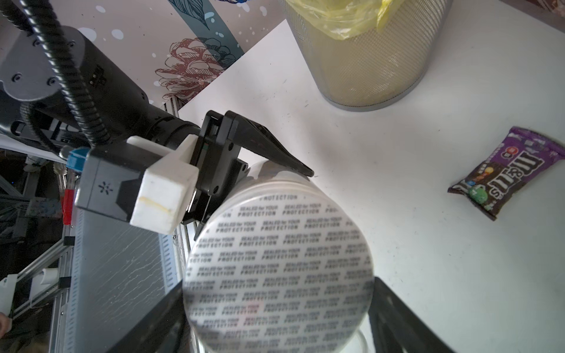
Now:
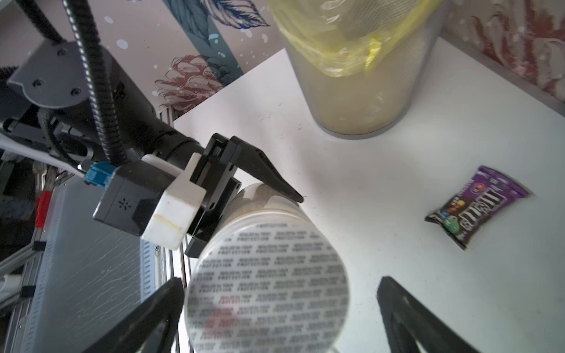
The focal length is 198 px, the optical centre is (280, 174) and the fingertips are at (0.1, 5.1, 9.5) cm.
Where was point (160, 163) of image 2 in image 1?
[147, 145]
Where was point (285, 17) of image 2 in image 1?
out of view
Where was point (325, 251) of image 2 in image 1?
[344, 228]
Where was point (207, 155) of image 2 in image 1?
[203, 136]
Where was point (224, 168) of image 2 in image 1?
[222, 147]
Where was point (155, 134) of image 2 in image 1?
[151, 121]
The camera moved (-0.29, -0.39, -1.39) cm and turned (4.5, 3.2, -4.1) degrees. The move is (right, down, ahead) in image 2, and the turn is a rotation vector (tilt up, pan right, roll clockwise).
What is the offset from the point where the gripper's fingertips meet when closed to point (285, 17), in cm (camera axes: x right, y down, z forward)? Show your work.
Same point in image 1: out of view, so can't triangulate
Depth by eye ≈ 22.0 cm
Right of the camera ≈ 0.5 cm
Down from the camera ≈ -16.2 cm
From the fingertips = (right, down, depth) - fingertips = (0.5, -16.2, 22.0) - (0.1, 5.1, 9.5) = (0.4, -21.3, 12.5) cm
Is that point where the fingertips would close? no
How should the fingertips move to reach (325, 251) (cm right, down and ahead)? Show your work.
Same point in image 1: (344, 228)
Lens distortion: small
With the camera's turn undone = (344, 228) rotated by (-4.5, -3.2, 4.1) degrees = (329, 248)
Disparity in x = 329 - 325 = 4 px, too small to triangulate
Depth by eye ≈ 10.1 cm
Right of the camera ≈ 2.2 cm
Down from the camera ≈ 3.7 cm
From the fingertips = (right, down, depth) - fingertips = (2.2, 3.7, 10.1) - (0.1, 5.1, 9.5) = (2.1, -1.4, 0.6) cm
Is that point where the fingertips would close? maybe
